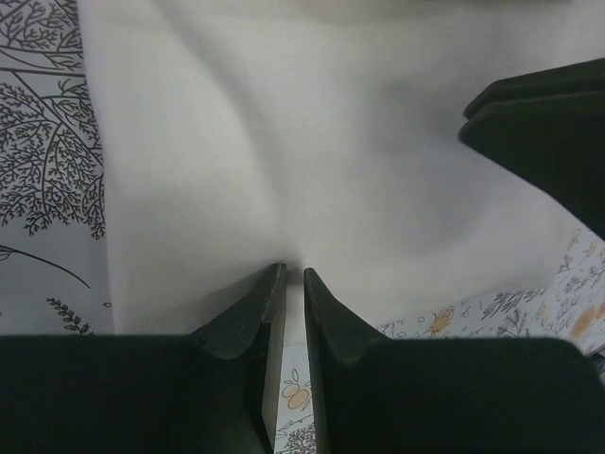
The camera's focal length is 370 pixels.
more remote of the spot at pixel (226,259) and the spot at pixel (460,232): spot at pixel (460,232)
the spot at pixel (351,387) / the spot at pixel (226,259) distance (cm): 9.8
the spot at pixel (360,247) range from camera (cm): 16.6
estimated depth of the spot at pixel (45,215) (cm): 10.6
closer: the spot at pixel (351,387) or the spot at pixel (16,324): spot at pixel (351,387)
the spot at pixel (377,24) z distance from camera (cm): 12.9
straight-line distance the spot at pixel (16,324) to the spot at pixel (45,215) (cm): 3.7
